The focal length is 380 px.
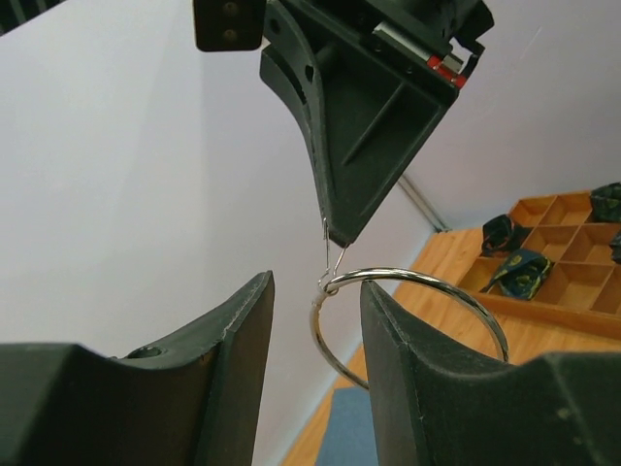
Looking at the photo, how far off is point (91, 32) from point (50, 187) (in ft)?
1.055

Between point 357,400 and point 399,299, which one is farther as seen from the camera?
point 399,299

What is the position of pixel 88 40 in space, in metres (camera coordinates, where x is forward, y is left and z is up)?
(0.735, 0.447, 0.385)

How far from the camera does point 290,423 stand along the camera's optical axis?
83.1cm

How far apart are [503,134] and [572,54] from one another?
19.1 centimetres

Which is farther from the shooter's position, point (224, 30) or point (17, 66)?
point (17, 66)

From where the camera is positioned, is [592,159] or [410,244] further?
[410,244]

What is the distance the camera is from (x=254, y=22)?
224 mm

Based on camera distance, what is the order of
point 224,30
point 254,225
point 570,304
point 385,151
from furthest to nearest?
point 254,225
point 570,304
point 224,30
point 385,151

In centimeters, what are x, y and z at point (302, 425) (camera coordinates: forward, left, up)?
(83.9, 3.2, -42.1)

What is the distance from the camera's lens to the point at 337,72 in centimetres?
18.7

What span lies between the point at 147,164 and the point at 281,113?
33.2 centimetres

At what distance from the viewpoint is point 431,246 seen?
1009 mm

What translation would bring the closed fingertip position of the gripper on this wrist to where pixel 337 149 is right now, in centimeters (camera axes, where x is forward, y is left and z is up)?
(2.4, -1.0, 5.8)

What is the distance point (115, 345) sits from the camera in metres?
0.699

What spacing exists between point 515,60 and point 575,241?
0.325 metres

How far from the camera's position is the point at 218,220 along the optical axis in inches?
31.95

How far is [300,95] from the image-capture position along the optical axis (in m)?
0.201

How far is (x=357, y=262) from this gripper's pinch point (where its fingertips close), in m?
0.807

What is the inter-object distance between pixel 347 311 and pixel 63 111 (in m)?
0.727

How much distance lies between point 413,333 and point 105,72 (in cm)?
86.2

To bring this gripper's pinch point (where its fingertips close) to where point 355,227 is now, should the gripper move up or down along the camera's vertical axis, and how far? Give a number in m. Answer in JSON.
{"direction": "up", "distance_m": 0.022}

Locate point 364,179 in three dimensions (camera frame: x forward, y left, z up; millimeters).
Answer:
(171, -21, 26)

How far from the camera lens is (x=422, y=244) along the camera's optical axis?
3.488ft

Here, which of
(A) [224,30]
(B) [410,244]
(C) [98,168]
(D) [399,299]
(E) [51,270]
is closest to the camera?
(A) [224,30]

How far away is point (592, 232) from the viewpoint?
611mm

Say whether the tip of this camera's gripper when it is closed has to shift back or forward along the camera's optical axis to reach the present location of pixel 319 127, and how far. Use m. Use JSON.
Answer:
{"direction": "forward", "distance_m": 0.024}
